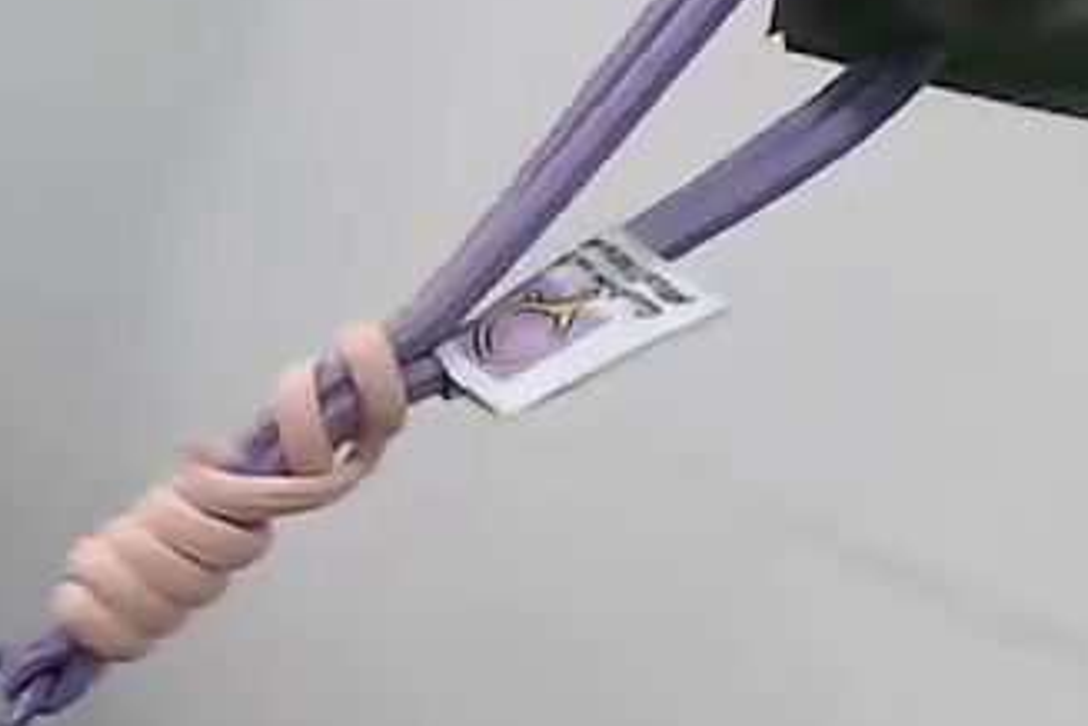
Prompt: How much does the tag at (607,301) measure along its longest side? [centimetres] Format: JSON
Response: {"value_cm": 3}

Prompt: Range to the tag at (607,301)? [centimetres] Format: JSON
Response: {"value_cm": 20}

